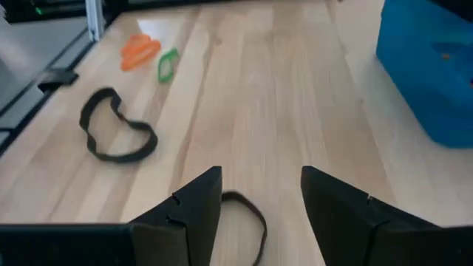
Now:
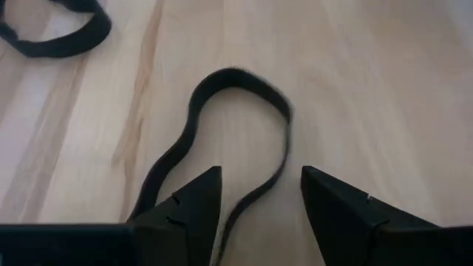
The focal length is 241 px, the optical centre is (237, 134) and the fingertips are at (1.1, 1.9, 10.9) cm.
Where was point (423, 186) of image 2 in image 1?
out of view
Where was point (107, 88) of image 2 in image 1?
[151, 188]
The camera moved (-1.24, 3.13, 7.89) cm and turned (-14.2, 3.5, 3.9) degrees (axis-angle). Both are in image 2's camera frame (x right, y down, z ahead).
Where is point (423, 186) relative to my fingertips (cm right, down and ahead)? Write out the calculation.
In image 1: out of view, so can't triangulate
Depth by eye ≈ 10.8 cm
Right of the camera ≈ 8.5 cm
Down from the camera ≈ 2.4 cm
From the fingertips = (right, down, depth) − fingertips = (8.5, 2.4, 10.8) − (1.1, 1.9, 10.9) = (7.4, 0.5, -0.1) cm
Would the fingertips close on that exact spot? no
